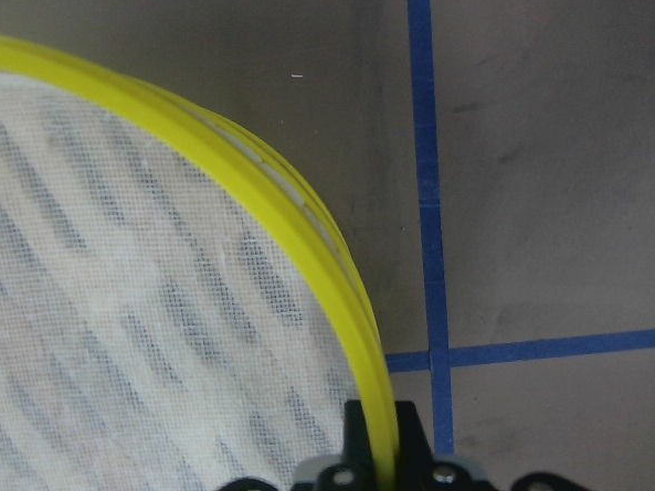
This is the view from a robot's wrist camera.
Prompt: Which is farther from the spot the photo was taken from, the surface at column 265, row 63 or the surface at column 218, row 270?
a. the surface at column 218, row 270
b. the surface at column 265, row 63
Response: b. the surface at column 265, row 63

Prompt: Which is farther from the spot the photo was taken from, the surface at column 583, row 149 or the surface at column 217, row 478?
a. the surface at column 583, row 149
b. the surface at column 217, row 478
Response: a. the surface at column 583, row 149

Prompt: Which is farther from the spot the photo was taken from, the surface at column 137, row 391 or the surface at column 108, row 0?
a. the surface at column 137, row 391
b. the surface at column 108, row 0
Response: b. the surface at column 108, row 0

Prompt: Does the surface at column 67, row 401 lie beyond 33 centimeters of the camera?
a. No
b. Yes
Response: a. No

